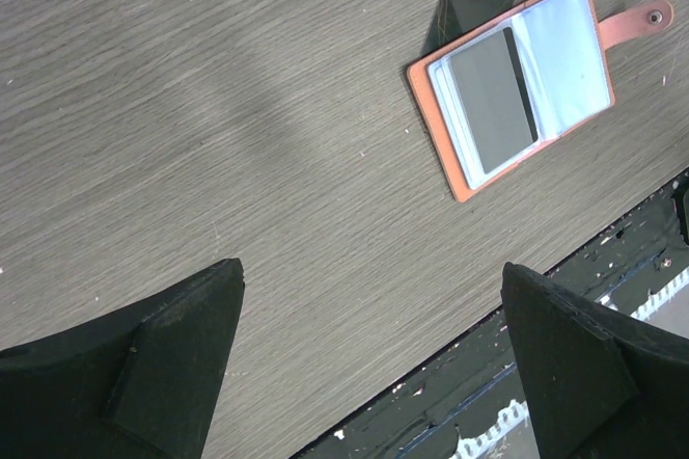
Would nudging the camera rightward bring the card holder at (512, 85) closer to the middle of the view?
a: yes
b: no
a
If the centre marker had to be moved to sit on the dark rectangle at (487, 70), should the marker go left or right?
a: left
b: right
b
